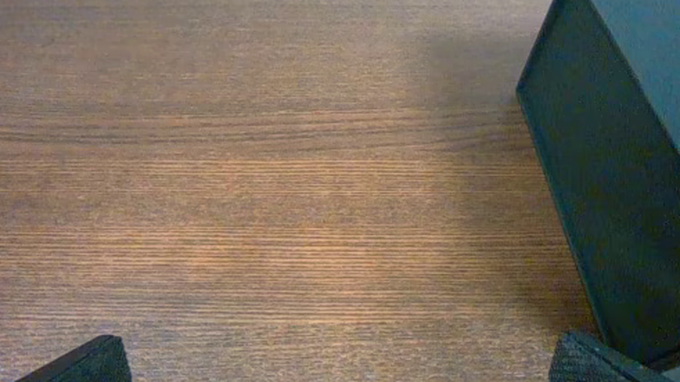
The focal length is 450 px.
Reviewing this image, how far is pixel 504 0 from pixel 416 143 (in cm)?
17.0

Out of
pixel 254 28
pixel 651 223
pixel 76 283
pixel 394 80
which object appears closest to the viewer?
pixel 651 223

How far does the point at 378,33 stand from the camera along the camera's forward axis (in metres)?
0.329

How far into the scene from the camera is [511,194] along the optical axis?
24.9cm

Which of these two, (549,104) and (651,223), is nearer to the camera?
(651,223)

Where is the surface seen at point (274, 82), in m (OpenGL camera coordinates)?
(-0.043, 0.072, -0.299)

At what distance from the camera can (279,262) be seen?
22.5 cm

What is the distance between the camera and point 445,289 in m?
0.218

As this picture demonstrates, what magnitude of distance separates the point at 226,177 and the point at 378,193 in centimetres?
8.6

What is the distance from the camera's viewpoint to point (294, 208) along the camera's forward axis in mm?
244

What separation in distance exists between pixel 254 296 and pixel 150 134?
12.6 cm

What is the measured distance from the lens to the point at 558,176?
0.788ft

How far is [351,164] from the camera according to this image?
0.260 meters

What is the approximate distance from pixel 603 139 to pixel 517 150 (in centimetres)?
6.9

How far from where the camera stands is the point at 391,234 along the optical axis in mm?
234

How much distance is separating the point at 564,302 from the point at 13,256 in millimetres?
275

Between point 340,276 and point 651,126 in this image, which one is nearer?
point 651,126

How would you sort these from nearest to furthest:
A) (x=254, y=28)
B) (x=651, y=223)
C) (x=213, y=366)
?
(x=651, y=223) → (x=213, y=366) → (x=254, y=28)

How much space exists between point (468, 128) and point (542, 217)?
71 mm

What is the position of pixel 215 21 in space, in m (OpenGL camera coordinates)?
(-0.093, 0.126, -0.336)

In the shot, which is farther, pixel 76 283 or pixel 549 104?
pixel 549 104

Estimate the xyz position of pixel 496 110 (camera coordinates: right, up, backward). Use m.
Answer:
(0.100, 0.051, -0.286)

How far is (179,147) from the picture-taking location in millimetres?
267
